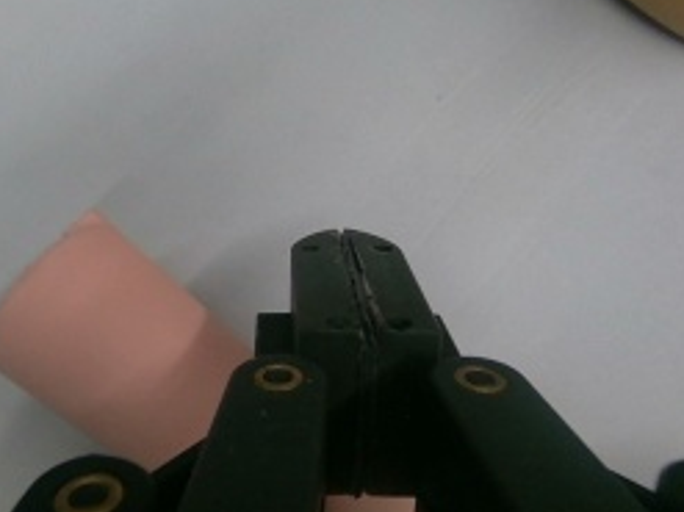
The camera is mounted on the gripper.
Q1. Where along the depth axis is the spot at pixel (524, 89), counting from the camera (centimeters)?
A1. Estimated at 15.2 cm.

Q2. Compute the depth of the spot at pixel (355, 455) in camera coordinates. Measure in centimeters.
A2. 8.0 cm.

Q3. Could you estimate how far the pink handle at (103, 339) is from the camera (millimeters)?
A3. 101 mm.

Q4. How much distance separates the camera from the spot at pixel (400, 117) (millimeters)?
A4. I'd estimate 146 mm.

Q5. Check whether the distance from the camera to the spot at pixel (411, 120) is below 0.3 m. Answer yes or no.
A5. yes

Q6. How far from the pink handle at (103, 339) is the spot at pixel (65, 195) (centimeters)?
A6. Close to 4.6 cm.

